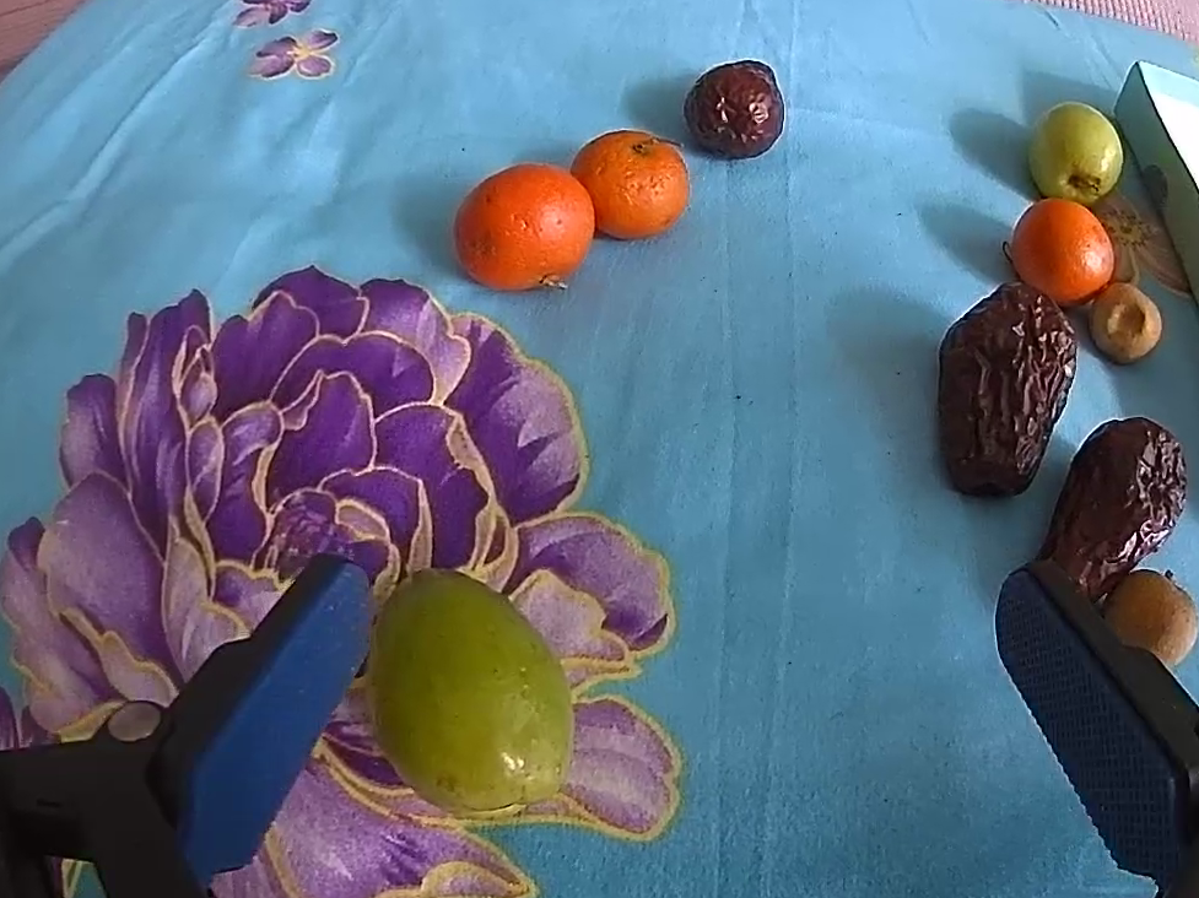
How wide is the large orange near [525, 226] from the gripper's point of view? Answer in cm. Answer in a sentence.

The breadth of the large orange near [525, 226] is about 3.8 cm.

